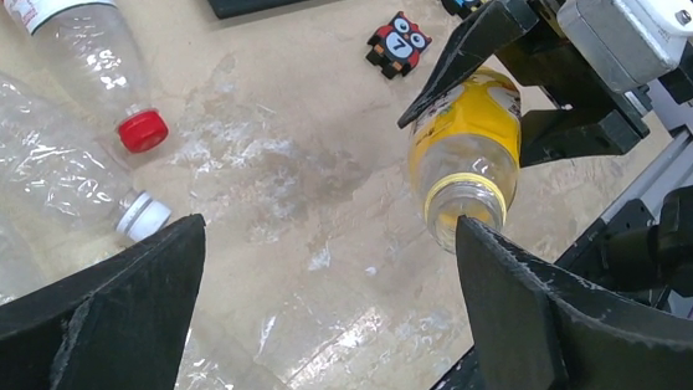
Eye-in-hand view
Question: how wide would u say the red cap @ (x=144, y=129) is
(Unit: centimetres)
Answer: about 3.1cm

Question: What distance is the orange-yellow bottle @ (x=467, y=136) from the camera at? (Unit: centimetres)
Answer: about 21.3cm

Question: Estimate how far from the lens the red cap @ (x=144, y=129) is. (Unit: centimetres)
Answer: about 33.8cm

